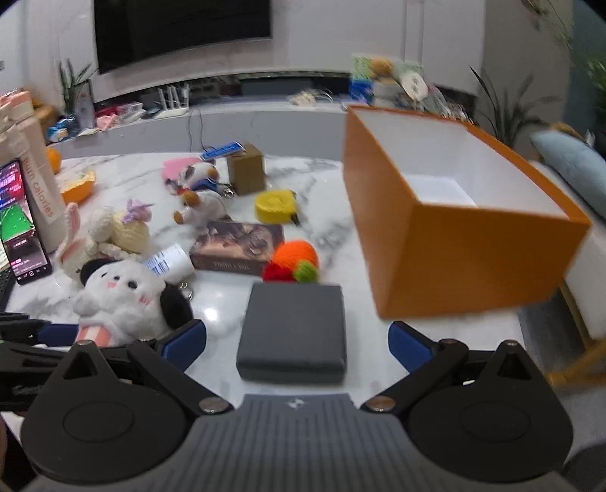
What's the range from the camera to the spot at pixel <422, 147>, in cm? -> 41.7 centimetres
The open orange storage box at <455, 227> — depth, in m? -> 0.160 metres
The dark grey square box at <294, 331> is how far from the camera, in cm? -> 17.7 centimetres
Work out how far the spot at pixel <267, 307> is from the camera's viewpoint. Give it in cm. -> 19.2 centimetres
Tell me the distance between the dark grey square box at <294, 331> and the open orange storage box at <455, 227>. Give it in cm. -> 12.2 centimetres
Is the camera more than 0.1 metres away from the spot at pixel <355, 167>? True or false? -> True
